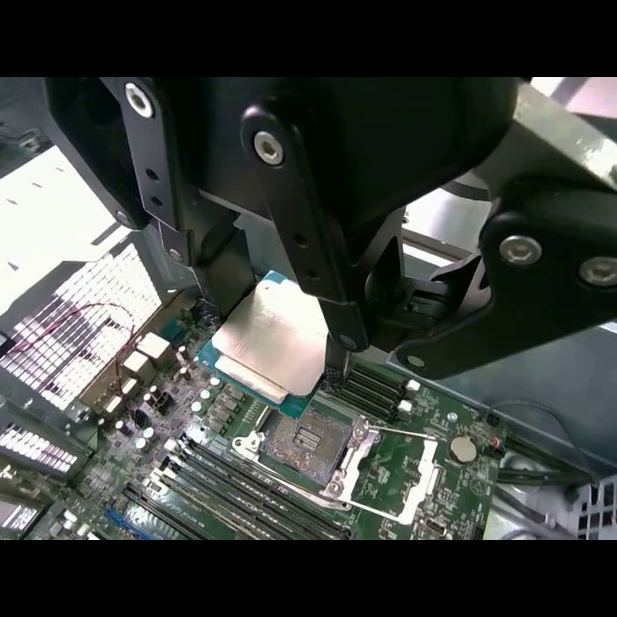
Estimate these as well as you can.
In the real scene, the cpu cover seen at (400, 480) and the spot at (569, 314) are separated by 259mm, point to point.
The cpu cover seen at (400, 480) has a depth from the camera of 291mm.
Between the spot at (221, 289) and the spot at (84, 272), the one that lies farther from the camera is the spot at (84, 272).
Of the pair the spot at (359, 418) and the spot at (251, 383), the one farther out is the spot at (359, 418).
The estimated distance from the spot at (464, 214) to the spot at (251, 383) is 324mm.
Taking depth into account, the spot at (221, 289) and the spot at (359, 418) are 213mm apart.
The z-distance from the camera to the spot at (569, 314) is 67mm.
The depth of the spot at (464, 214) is 382mm.
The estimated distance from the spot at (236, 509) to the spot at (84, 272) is 194mm.
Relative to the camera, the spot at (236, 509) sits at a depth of 275mm.
